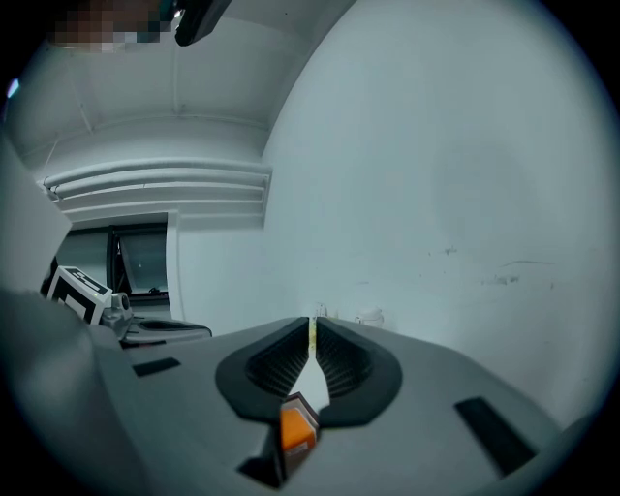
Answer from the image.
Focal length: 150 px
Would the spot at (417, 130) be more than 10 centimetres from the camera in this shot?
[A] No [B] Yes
[B]
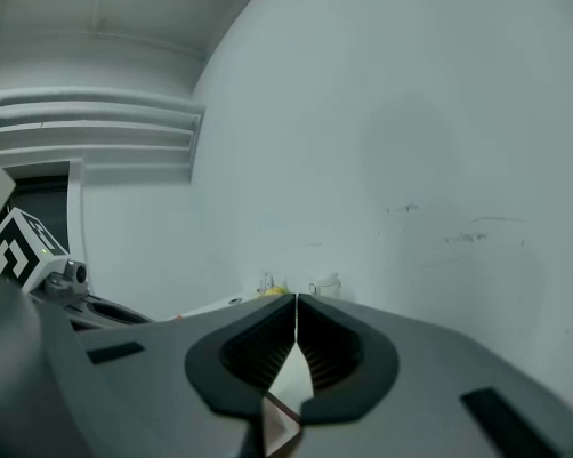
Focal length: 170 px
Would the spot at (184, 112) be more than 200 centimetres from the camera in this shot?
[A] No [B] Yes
[A]
